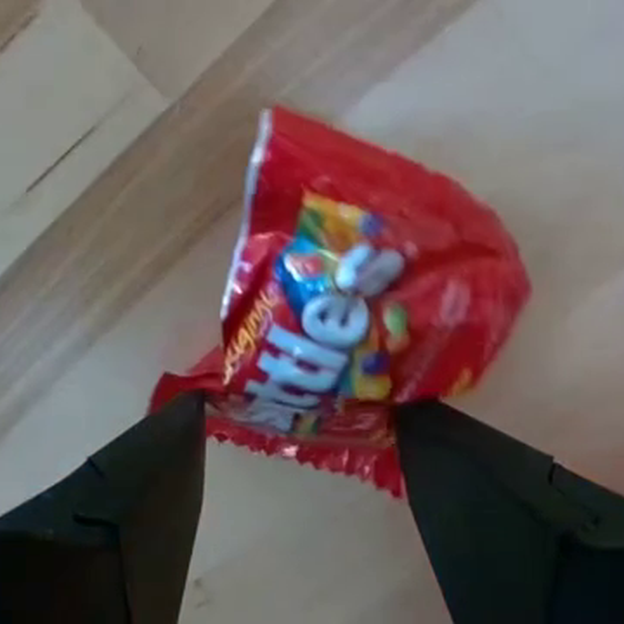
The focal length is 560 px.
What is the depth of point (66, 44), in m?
0.091
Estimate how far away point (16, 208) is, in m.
0.102
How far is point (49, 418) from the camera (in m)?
0.122
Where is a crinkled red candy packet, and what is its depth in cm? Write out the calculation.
Position in the image: (377, 292)
Endpoints: (232, 266), (486, 365)
Size in the image = √((486 - 232)² + (365 - 266)²) = 273 px
Physical size ≈ 4.6 cm
Distance = focal length × physical size / size in the image = 560 × 4.6 / 273 = 9.4 cm
